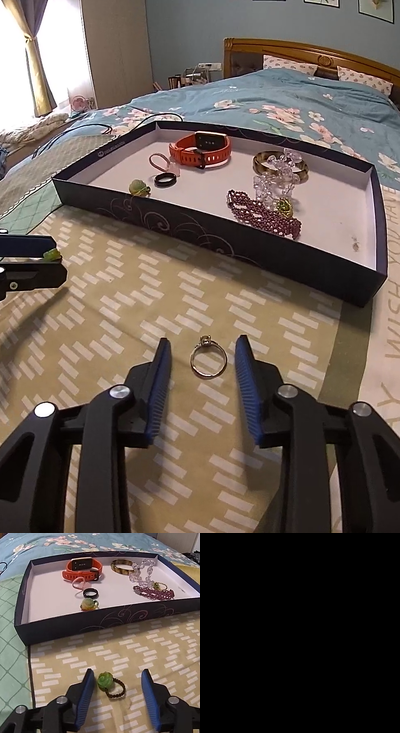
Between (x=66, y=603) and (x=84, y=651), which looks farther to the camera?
(x=66, y=603)

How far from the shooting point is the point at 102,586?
22.7 centimetres

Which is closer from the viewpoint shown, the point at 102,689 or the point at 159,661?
the point at 102,689

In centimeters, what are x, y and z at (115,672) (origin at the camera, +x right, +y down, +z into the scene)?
(1.5, 3.8, 13.3)

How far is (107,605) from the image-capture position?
0.641 feet

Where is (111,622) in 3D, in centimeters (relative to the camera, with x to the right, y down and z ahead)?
(1.3, -1.2, 16.4)

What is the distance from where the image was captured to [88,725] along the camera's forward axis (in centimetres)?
9.9

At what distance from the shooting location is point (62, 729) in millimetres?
57

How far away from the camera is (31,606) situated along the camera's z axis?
189 millimetres

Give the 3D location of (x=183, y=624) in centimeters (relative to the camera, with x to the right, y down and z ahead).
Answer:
(12.2, -1.3, 18.4)

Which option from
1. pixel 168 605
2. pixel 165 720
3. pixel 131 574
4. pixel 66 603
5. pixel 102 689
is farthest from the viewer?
pixel 131 574

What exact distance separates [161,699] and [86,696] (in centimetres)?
4.9

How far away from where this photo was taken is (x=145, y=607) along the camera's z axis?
16.1 cm

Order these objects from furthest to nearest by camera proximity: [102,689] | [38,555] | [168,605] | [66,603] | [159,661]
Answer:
[38,555]
[66,603]
[168,605]
[159,661]
[102,689]

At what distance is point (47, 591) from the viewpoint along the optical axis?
8.43 inches

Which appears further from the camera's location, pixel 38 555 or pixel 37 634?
pixel 38 555

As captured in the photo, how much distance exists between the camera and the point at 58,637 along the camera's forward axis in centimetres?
15.5

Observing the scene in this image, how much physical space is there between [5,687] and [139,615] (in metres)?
0.171

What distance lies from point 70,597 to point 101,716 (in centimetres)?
16.3

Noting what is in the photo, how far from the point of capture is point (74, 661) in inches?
5.48

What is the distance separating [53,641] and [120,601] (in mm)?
109

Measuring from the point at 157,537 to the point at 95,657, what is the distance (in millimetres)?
2864

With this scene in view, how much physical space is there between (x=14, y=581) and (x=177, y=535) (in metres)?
2.413
